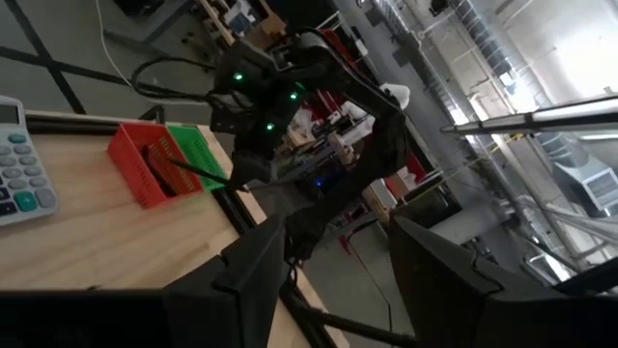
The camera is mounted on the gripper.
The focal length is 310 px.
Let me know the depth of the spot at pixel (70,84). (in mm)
Approximately 1714 millimeters.
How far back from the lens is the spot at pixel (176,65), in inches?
Somewhere near 119.3 inches.
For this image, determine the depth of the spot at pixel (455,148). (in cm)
It's 444.4 centimeters away.
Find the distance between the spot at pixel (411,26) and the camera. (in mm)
The spot at pixel (411,26) sits about 4223 millimeters away.
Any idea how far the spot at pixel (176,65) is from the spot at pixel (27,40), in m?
About 1.450 meters.
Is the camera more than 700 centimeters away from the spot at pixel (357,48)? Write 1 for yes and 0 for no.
0
